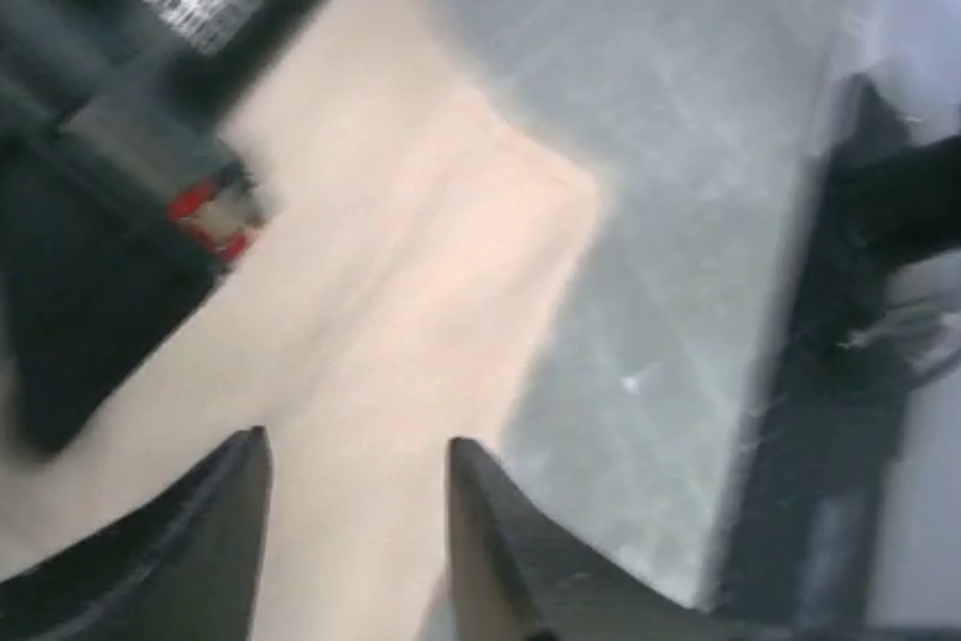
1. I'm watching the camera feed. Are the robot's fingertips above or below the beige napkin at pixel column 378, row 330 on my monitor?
Below.
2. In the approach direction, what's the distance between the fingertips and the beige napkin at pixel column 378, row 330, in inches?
Approximately 5.3 in.
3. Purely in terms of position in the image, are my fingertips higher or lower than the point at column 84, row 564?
Higher.
